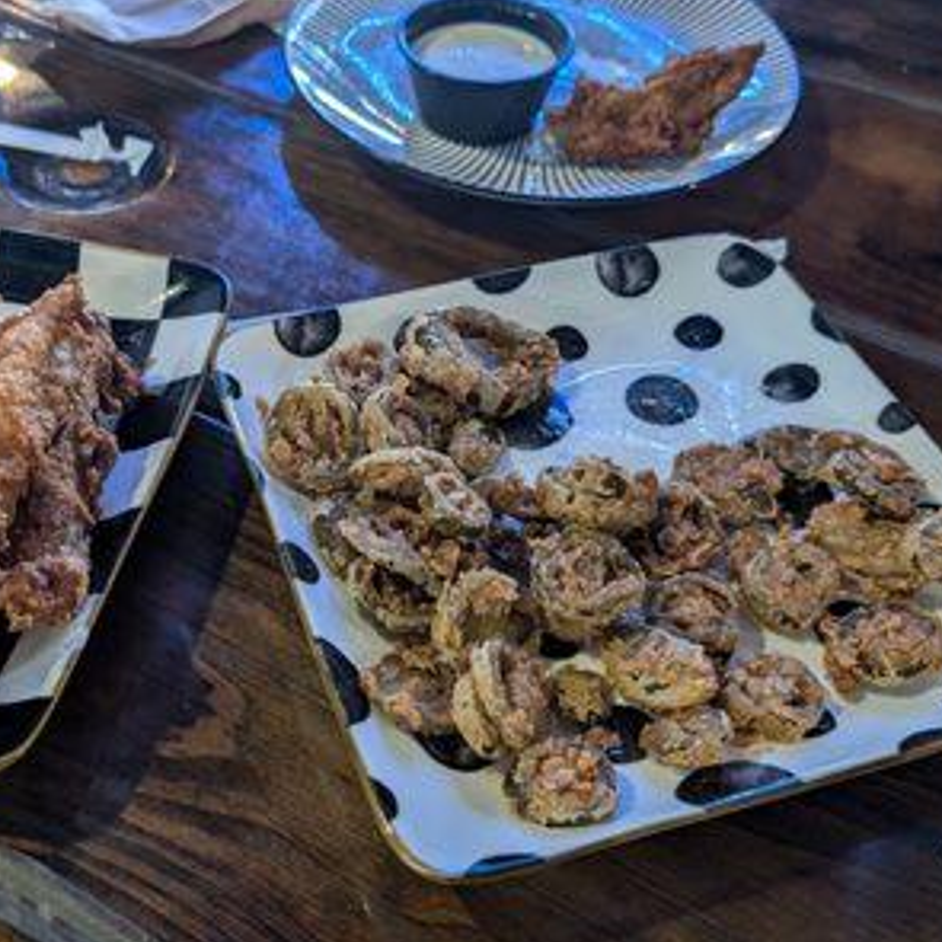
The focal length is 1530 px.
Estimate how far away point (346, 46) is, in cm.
55.1
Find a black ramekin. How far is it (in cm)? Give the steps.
Location: (480, 97)
Edges: (423, 116), (554, 14)
Span in pixels = √((554 - 423)² + (116 - 14)²) = 166 px
Physical span ≈ 5.4 cm
Distance = focal length × physical span / span in pixels = 1530 × 5.4 / 166 = 49.8 cm
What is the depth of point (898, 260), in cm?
49.2
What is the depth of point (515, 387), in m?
0.421
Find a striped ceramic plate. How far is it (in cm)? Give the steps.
Location: (608, 49)
Edges: (288, 43), (793, 68)
Span in pixels = √((793 - 288)² + (68 - 43)²) = 506 px
Physical span ≈ 18.7 cm
Distance = focal length × physical span / span in pixels = 1530 × 18.7 / 506 = 56.5 cm
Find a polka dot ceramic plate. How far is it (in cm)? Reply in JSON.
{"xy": [646, 410], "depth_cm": 43.8}
